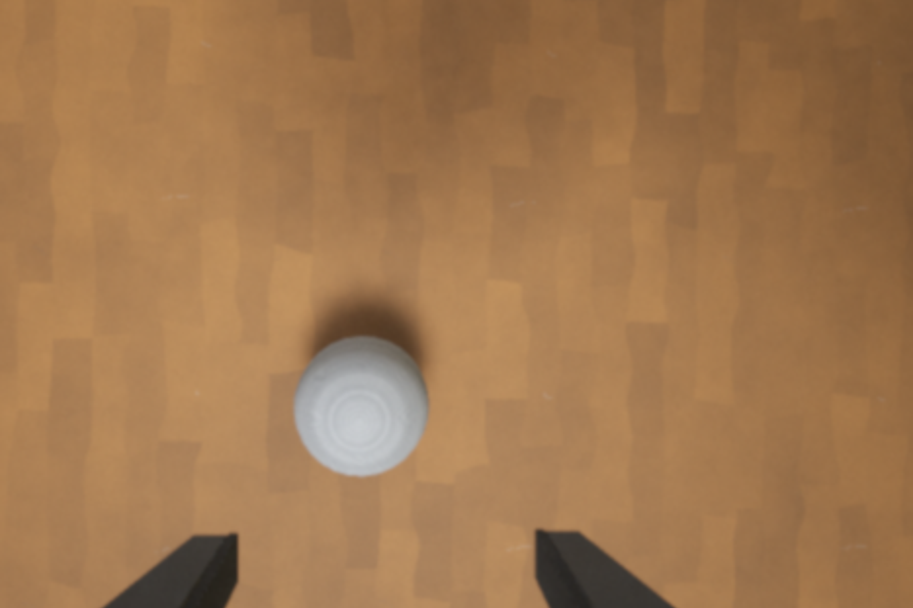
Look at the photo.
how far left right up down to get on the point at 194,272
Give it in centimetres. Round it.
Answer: 11 to the left; 6 up
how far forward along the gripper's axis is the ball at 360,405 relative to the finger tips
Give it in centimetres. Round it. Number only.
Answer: 13
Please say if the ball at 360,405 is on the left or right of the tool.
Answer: left
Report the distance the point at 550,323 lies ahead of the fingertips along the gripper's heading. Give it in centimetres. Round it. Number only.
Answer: 20
